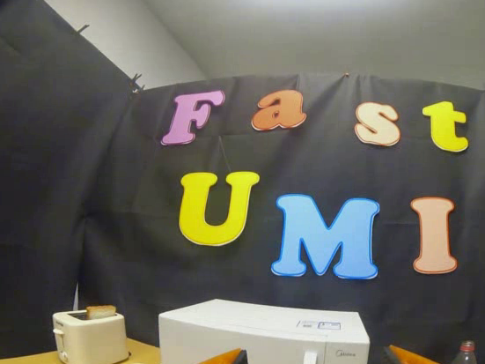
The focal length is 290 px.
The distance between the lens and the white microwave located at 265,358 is 38.5 centimetres.
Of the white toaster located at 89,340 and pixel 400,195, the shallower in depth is the white toaster located at 89,340.
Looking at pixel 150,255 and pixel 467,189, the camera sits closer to pixel 467,189.
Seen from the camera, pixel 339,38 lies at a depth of 206.5 centimetres.
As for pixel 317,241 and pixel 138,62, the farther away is pixel 138,62.
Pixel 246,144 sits 111.7 centimetres from the camera.
